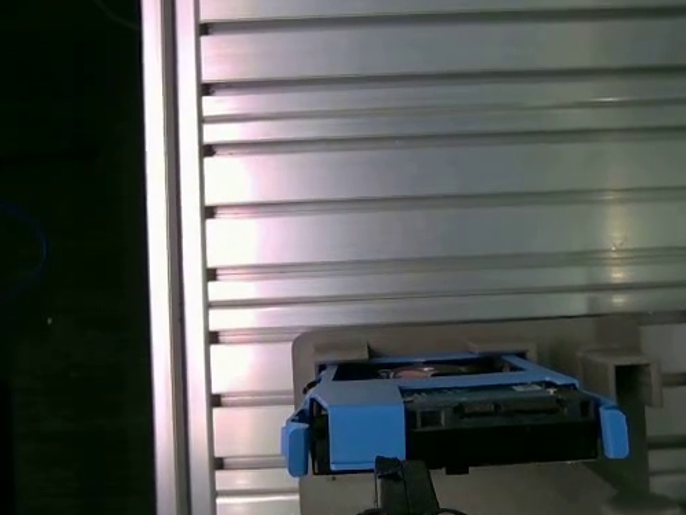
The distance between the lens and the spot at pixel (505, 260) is 342 mm.
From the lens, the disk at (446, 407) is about 188 mm away.
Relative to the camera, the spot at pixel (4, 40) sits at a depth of 1215 mm.
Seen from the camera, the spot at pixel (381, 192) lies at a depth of 348 mm.
